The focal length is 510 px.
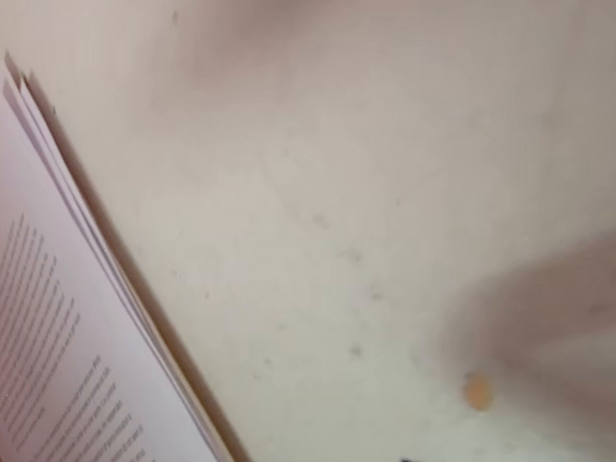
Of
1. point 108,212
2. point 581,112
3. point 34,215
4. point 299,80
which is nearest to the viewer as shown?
point 581,112

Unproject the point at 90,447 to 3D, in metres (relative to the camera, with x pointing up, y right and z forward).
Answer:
(-0.097, -0.102, 0.229)

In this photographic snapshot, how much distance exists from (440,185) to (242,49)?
0.06 metres

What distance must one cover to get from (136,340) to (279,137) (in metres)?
0.10

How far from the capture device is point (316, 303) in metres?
0.14

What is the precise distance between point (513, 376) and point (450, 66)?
6.0cm

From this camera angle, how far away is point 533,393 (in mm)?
120

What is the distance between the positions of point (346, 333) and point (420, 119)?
53 mm

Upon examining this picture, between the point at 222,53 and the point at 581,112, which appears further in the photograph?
the point at 222,53

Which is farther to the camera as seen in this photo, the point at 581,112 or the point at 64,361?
the point at 64,361

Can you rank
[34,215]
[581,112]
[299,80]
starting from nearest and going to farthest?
[581,112], [299,80], [34,215]

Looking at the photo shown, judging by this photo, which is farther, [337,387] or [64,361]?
[64,361]

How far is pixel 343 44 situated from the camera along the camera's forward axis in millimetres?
126

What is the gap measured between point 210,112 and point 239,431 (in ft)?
0.32

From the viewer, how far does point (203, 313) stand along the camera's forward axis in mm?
169

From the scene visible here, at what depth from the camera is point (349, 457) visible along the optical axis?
14.8 cm

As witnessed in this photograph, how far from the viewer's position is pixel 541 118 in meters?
0.11

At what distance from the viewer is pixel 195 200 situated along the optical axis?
0.16 m

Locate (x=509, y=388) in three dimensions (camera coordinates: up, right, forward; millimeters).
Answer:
(-30, 38, 122)

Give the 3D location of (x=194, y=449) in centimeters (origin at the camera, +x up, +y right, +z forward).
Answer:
(-7.3, -4.1, 18.3)

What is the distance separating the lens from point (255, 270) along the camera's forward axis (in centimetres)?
15.3

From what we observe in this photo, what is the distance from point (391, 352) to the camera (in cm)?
13.5

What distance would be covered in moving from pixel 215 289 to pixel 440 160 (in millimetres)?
78
